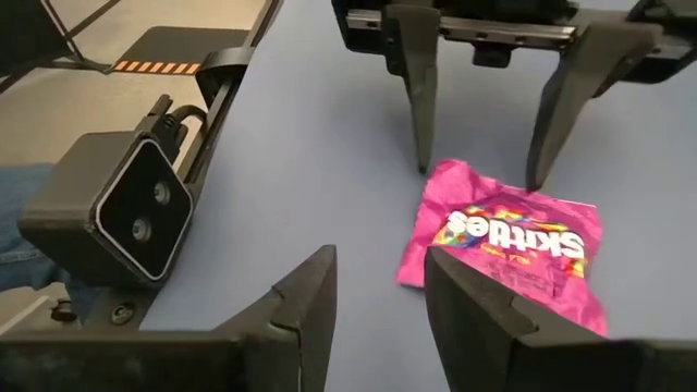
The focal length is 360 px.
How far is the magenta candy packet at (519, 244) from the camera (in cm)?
15.2
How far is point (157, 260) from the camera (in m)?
0.136
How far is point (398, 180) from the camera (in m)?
0.185
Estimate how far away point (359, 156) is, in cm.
19.6
